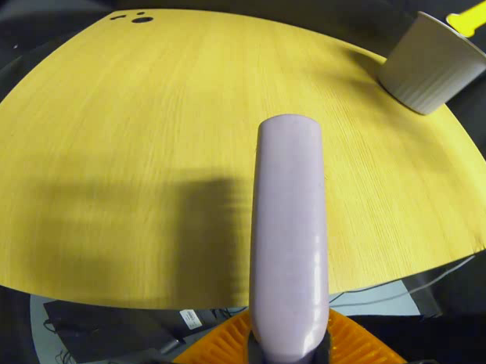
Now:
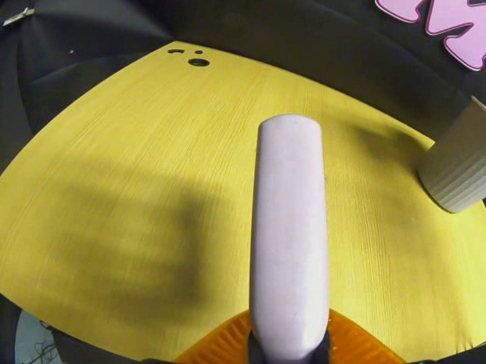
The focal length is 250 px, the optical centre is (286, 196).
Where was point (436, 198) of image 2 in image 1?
[407, 103]
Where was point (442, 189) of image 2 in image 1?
[410, 94]
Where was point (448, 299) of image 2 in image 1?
[443, 200]
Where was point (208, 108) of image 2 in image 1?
[157, 52]
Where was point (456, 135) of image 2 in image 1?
[410, 48]
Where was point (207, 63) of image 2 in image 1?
[150, 18]
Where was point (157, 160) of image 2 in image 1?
[112, 98]
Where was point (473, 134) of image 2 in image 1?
[428, 41]
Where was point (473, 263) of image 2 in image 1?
[459, 168]
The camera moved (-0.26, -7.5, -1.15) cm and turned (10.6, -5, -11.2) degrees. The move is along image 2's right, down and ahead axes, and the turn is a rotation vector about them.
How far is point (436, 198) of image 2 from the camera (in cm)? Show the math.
Match in image 1: (407, 103)
Lens distortion: too large to triangulate
Depth ~ 45.8 cm
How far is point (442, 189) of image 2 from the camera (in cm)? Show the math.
Match in image 1: (410, 94)
Lens distortion: too large to triangulate
Depth ~ 44.1 cm
